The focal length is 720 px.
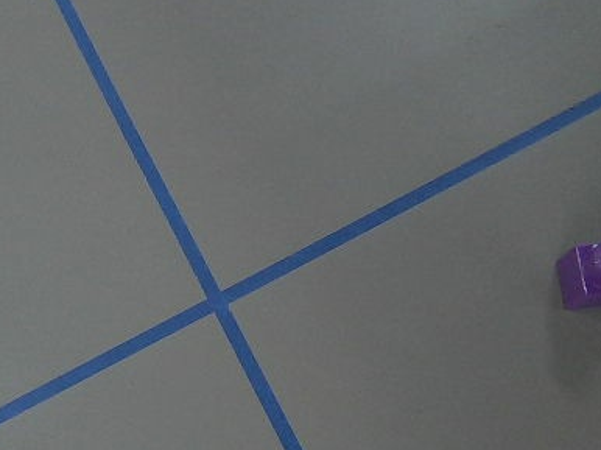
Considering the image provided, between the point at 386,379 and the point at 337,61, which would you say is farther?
the point at 337,61

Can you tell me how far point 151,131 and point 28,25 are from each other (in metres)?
0.13

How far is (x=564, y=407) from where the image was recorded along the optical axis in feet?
1.46

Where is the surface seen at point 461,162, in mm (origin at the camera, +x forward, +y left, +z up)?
(494, -106, 40)

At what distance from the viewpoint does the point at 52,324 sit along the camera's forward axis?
1.540ft

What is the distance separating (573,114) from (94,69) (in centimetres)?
33.2

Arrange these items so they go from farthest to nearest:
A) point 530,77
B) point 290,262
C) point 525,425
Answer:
point 530,77 → point 290,262 → point 525,425

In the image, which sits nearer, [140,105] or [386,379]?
[386,379]

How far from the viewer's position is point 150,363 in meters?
0.46

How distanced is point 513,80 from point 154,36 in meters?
0.25

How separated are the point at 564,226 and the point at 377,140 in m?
0.13

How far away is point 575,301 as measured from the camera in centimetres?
44.3

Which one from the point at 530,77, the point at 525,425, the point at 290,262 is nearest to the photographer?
the point at 525,425

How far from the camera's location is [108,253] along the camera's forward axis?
48.3 cm

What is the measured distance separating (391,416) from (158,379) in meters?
0.15

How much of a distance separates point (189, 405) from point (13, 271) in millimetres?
154

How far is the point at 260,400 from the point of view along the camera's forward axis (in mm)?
450

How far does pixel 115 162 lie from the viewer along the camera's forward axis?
50.3cm

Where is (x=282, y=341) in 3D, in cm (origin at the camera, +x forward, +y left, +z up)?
(46.1, 1.1, -7.5)

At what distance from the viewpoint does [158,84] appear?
0.52 m

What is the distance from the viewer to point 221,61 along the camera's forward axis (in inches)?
20.62

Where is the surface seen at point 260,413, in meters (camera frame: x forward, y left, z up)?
(0.448, 0.025, -0.118)

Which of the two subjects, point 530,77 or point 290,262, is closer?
point 290,262
